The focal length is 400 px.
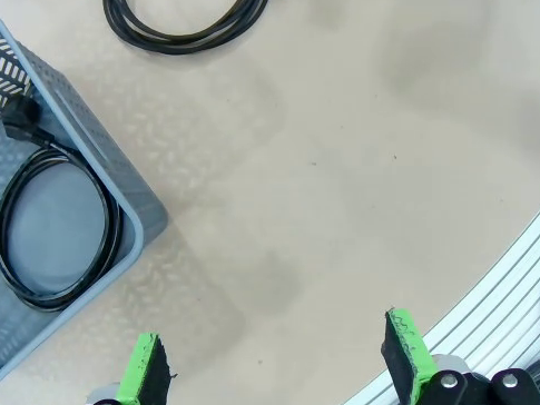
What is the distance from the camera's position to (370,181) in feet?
1.220

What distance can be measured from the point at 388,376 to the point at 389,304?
224 millimetres

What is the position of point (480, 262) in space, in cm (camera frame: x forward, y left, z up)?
(38.2, -22.2, -6.2)

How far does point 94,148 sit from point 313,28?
0.233 m

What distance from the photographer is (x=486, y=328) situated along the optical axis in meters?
0.543

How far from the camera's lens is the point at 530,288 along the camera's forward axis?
541 millimetres

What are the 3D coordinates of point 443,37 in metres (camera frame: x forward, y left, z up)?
(0.367, -0.180, 0.172)

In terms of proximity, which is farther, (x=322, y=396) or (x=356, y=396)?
(x=356, y=396)

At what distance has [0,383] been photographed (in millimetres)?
370

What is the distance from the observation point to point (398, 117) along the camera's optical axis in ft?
1.212

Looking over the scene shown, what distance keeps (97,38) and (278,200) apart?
0.796ft

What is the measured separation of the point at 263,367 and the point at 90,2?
41.1 cm

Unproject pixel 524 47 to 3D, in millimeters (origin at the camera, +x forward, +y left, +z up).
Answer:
(371, -291, 178)

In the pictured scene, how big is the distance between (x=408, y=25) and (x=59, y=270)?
42.8 centimetres

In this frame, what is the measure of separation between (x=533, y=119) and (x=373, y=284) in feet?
0.852

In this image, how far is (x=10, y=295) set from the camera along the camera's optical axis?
0.357 meters

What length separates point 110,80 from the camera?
0.356 metres

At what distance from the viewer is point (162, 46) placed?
0.345m

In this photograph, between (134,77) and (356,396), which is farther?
(356,396)

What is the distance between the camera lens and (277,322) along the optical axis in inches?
14.79
